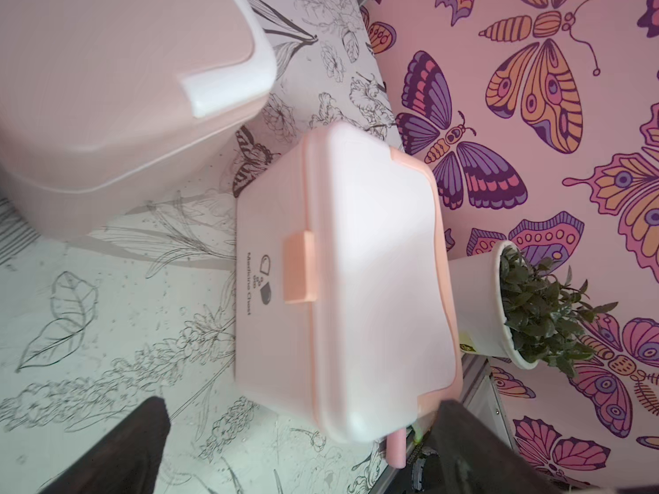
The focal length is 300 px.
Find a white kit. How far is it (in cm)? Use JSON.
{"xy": [375, 286], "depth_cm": 21.1}
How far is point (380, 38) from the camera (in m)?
0.600
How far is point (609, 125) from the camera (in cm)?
41.4
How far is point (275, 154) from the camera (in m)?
0.373
